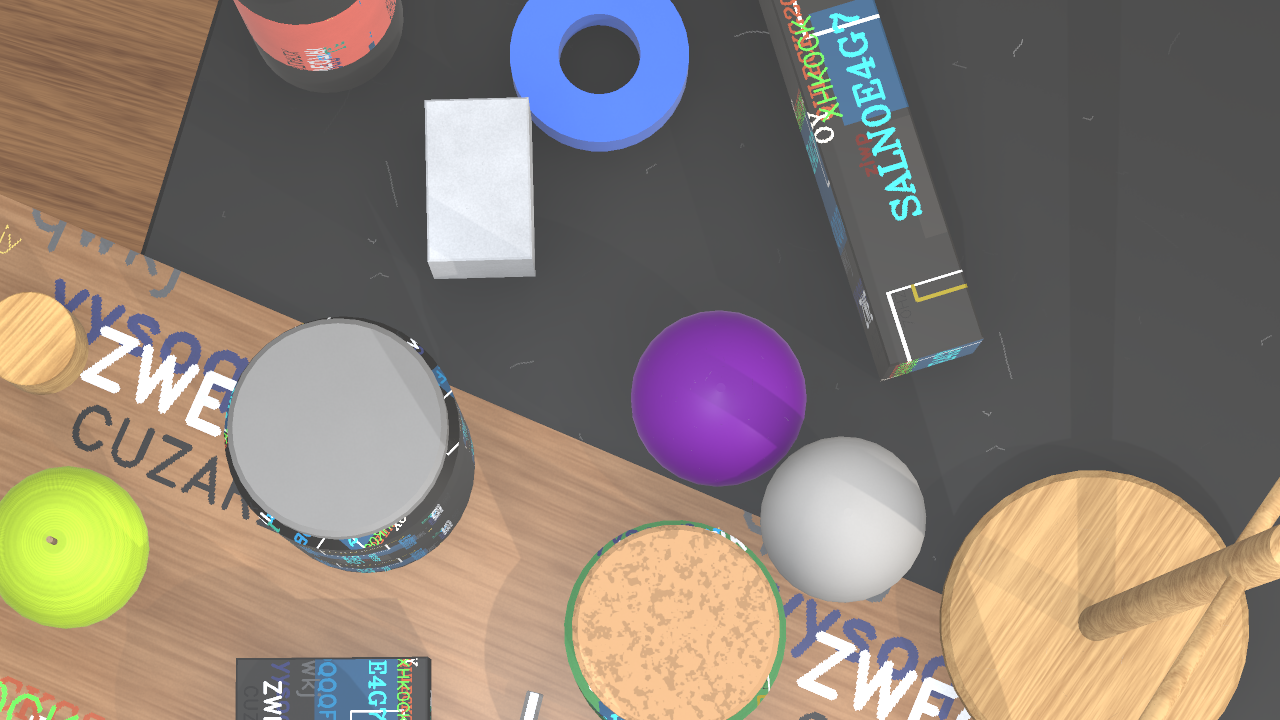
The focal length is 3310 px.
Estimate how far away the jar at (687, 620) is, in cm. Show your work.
Real size ≈ 7.7 cm
Endpoints: (565, 620), (785, 620)
Size in pixels = 785 - 565 = 220 px
Distance from the camera = focal length × real size / size in pixels = 3310 × 7.7 / 220 = 115.8 cm
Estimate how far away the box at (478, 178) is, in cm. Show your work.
Real size ≈ 6.9 cm
Endpoints: (477, 99), (481, 277)
Size in pixels = √((481 - 477)² + (277 - 99)²) = 178 px
Distance from the camera = focal length × real size / size in pixels = 3310 × 6.9 / 178 = 128.3 cm
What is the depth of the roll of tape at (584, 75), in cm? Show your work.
Real size ≈ 6.8 cm
Endpoints: (512, 75), (687, 75)
Size in pixels = 687 - 512 = 175 px
Distance from the camera = focal length × real size / size in pixels = 3310 × 6.8 / 175 = 128.6 cm
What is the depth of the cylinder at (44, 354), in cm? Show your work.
Real size ≈ 3.8 cm
Endpoints: (44, 294), (44, 394)
Size in pixels = 394 - 294 = 100 px
Distance from the camera = focal length × real size / size in pixels = 3310 × 3.8 / 100 = 125.8 cm
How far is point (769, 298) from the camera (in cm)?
129.4
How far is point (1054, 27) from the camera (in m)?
1.308
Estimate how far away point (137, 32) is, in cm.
225.5
